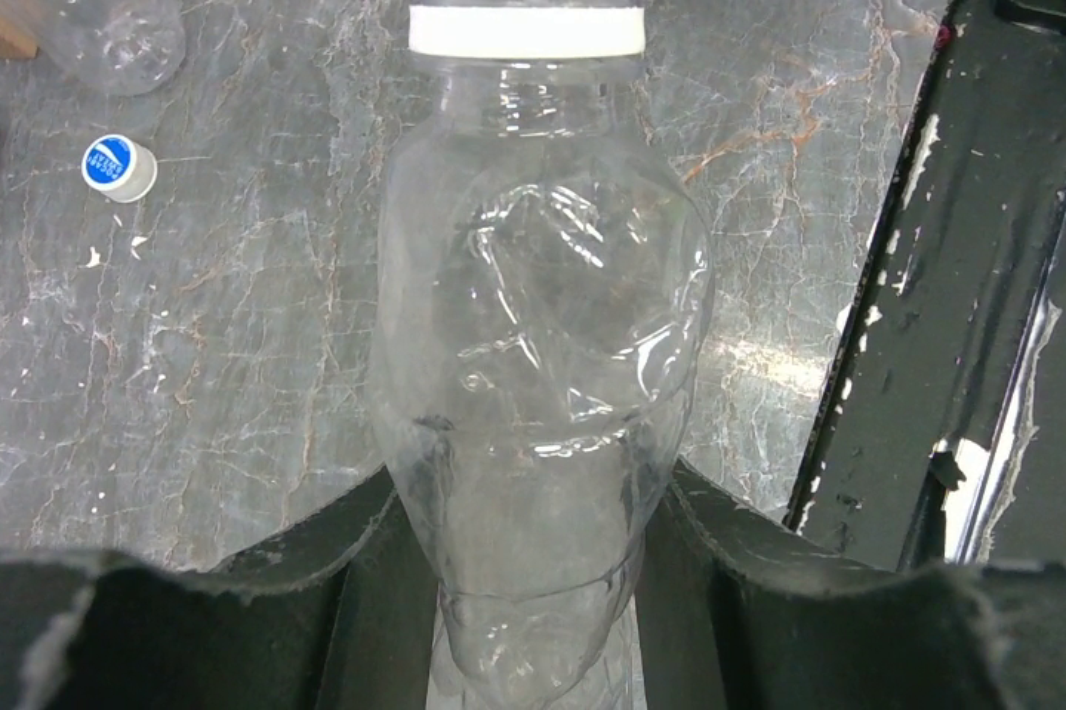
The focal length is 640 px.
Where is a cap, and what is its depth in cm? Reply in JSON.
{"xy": [117, 163], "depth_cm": 30.9}
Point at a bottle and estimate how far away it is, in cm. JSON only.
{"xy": [545, 280], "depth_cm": 7.8}
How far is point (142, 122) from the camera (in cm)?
32.9
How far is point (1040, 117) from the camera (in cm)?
26.9
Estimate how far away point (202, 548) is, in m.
0.29
